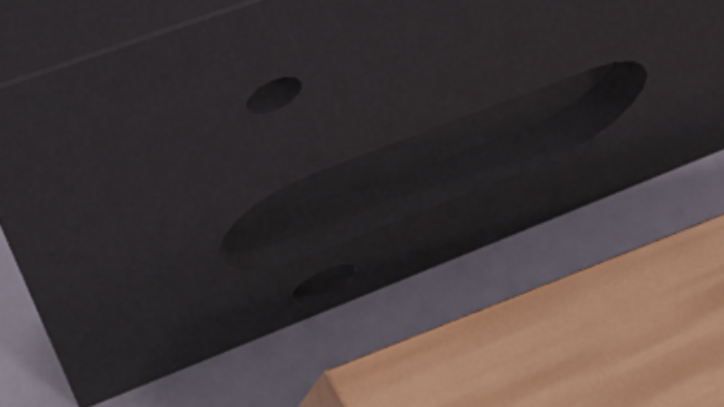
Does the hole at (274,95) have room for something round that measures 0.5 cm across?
Yes.

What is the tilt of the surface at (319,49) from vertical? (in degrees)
About 0 deg.

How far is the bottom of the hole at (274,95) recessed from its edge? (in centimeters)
About 0.5 cm.

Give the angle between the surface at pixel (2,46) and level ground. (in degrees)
About 0 deg.

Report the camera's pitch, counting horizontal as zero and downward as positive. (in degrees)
About 63 deg.

